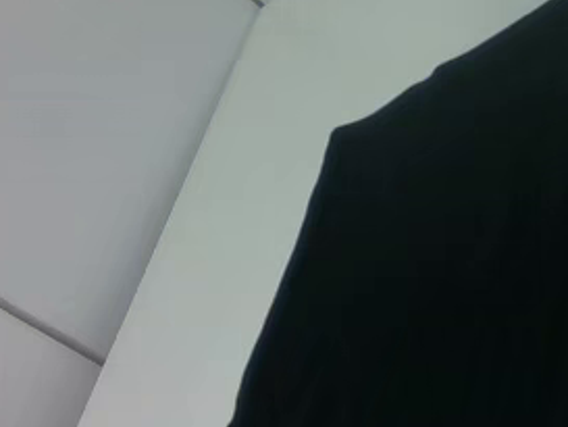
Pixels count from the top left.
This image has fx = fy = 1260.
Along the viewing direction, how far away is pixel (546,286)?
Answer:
about 580 millimeters
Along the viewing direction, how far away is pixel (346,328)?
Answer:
about 724 millimeters
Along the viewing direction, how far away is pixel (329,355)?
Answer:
about 723 millimeters
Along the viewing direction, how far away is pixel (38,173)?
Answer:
about 1124 millimeters
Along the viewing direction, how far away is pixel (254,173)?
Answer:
about 1025 millimeters
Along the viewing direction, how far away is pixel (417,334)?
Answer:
about 655 millimeters
